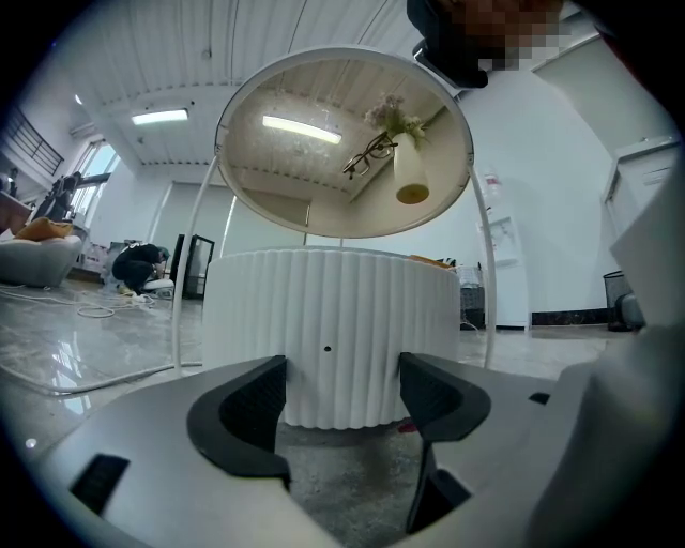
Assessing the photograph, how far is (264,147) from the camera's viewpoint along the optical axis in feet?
0.770

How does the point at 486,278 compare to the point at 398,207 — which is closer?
the point at 398,207

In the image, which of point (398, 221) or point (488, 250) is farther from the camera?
point (398, 221)

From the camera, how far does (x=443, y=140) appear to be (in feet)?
0.644

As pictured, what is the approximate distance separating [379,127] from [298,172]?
192 mm

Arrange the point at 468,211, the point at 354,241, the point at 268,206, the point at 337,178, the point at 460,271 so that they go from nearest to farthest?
1. the point at 337,178
2. the point at 268,206
3. the point at 460,271
4. the point at 468,211
5. the point at 354,241

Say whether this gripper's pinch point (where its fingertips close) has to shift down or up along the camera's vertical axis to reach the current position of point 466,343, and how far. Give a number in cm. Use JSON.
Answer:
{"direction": "down", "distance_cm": 25.2}

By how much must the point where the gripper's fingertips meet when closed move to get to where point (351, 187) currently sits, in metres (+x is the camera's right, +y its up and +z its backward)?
(0.013, 0.267, -0.257)

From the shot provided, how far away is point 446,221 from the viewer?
154.8cm

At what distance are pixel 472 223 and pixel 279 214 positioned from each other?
1.664 meters

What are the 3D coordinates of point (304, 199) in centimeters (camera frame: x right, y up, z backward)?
(-10.5, 20.4, -40.8)

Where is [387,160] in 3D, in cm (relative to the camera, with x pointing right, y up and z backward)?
(8.8, 22.6, -27.2)

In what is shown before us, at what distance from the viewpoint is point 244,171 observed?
282 millimetres

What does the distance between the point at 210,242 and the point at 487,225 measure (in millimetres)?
3187

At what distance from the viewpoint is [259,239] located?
3043 millimetres

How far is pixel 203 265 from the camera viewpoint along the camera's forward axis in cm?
221.8

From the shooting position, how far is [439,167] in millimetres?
260

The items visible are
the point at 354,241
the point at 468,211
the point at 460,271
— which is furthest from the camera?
the point at 354,241

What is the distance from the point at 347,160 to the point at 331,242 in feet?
11.061

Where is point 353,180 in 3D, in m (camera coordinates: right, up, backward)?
(0.024, 0.218, -0.341)

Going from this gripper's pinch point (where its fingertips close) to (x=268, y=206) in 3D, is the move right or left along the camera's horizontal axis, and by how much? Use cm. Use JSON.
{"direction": "left", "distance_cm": 22.3}

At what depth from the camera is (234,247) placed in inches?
111.68

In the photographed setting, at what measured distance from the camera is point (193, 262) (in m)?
2.020

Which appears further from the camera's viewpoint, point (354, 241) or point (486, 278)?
point (354, 241)

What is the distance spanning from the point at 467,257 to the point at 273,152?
1.705 meters

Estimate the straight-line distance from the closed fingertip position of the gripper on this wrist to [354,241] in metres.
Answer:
3.503
